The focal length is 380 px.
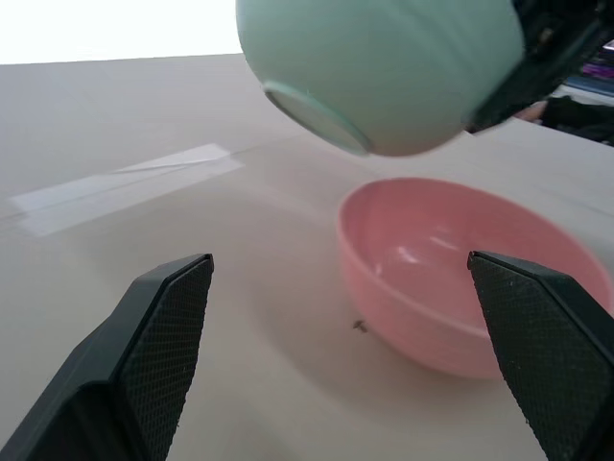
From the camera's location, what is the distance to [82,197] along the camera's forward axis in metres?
0.28

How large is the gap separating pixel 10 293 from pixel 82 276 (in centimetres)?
3.4

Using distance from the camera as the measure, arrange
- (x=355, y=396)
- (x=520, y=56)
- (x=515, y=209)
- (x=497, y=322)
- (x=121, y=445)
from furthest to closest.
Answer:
(x=515, y=209) > (x=355, y=396) > (x=520, y=56) > (x=497, y=322) > (x=121, y=445)

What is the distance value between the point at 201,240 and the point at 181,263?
6.59 inches

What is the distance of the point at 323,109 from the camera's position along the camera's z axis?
14.6 cm

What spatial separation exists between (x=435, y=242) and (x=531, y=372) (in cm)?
19.7

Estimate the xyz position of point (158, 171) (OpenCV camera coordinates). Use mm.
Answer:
(-127, -52, 324)

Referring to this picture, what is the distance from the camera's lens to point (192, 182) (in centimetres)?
31.6

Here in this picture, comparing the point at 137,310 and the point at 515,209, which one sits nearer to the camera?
the point at 137,310

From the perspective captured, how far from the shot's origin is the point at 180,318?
3.09 inches

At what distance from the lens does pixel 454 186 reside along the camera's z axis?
0.805 ft

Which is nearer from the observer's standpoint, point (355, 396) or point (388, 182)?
point (355, 396)

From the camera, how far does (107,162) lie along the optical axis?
1.074 ft

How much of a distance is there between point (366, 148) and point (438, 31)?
0.05m

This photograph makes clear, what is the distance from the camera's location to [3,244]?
0.23 meters

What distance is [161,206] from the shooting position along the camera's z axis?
0.926ft

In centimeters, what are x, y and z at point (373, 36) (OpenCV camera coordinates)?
(2.2, -6.5, 12.4)

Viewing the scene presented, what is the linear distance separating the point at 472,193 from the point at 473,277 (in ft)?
0.52

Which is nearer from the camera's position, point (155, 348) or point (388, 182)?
point (155, 348)

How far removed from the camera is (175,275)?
3.20 inches

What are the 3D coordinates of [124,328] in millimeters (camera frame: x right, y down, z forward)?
(-31, 16, 64)

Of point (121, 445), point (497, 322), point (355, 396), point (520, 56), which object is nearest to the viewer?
point (121, 445)

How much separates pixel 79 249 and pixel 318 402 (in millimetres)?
173
